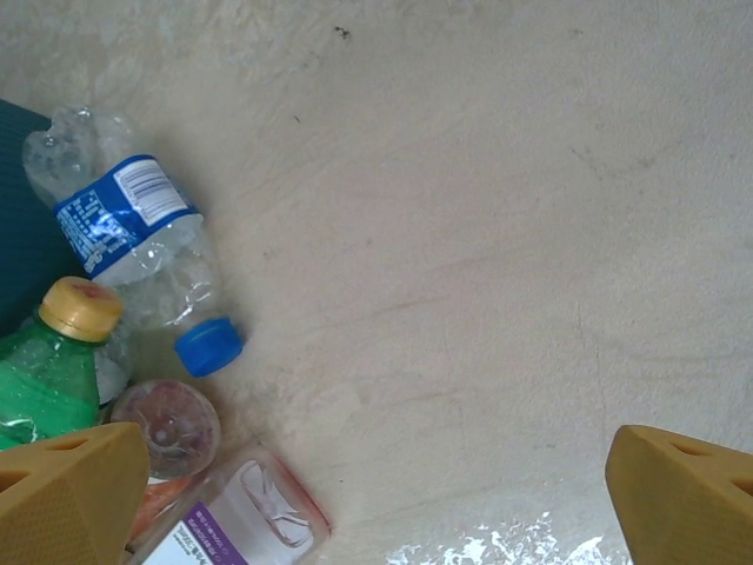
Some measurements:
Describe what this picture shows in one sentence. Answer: Several plastic bottles and containers lie together at the left of a worn, pale surface, beside a dark teal ridged object, with two yellow-orange gripper fingers at the lower corners.
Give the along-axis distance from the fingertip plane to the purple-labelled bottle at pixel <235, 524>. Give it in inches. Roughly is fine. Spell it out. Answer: three inches
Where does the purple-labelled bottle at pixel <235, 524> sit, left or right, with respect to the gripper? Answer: left
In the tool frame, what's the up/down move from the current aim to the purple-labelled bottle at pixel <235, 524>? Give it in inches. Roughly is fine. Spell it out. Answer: down by five inches
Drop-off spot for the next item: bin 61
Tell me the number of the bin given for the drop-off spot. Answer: The drop-off spot is bin 61.
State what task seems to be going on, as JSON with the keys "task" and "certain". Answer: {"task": "possibly picking up or sorting plastic bottles and containers", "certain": false}
